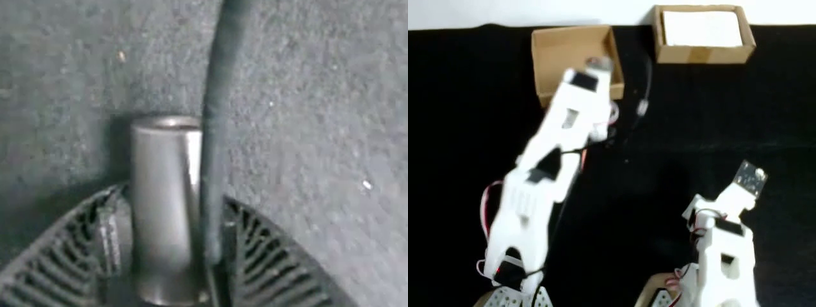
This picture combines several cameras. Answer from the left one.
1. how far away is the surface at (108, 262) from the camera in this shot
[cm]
10.9
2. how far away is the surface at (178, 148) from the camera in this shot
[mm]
104
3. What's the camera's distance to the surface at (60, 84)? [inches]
4.8
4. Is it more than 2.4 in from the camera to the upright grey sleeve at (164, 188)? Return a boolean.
true
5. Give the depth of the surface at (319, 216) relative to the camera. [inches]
4.6
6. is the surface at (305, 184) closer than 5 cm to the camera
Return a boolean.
false
